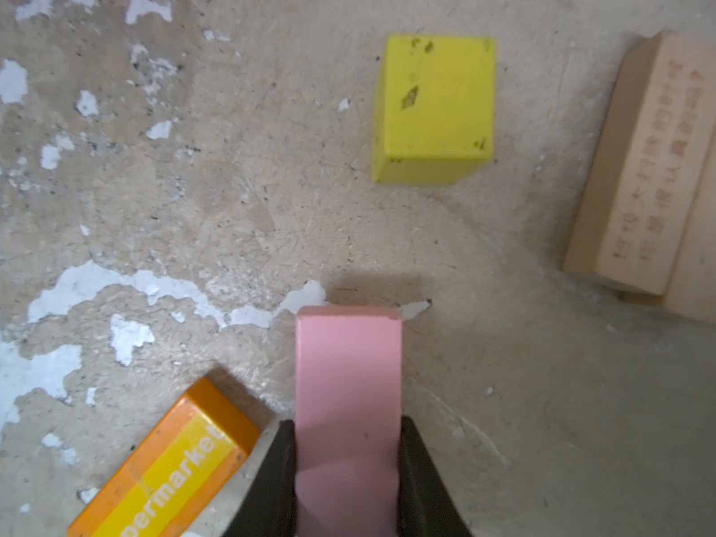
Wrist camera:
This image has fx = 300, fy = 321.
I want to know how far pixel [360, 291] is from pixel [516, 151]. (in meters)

About 0.073 metres.

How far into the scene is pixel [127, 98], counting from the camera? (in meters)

About 0.101 metres.

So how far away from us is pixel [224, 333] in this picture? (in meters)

About 0.106 metres.

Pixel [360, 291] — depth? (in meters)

About 0.109 metres.

